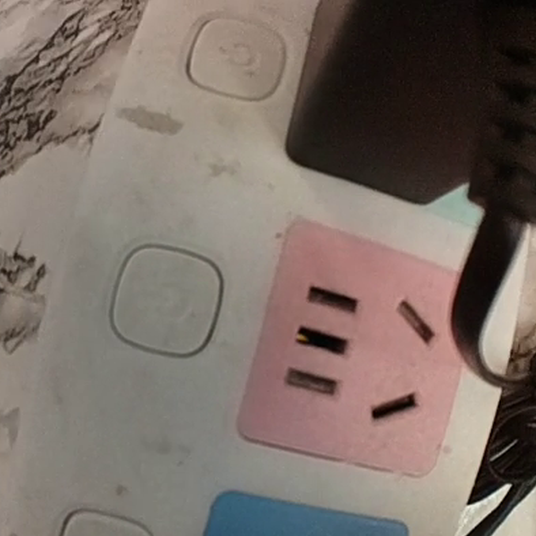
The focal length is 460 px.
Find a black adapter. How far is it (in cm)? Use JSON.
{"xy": [402, 94], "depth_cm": 4.5}
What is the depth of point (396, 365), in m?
0.07
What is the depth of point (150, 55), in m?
0.07
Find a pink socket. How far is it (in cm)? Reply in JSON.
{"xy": [350, 350], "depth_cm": 6.5}
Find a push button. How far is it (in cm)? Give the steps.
Pixel: (166, 299)
Opposite edges: (113, 289), (219, 312)
Span in the image = sqrt((219 - 113)**2 + (312 - 289)**2) = 108 px
Actual span ~ 1.6 cm
Distance = focal length * actual span / span in the image = 460 * 1.6 / 108 = 6.8 cm
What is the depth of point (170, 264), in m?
0.07
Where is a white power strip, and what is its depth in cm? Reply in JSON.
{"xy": [117, 449], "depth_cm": 6.5}
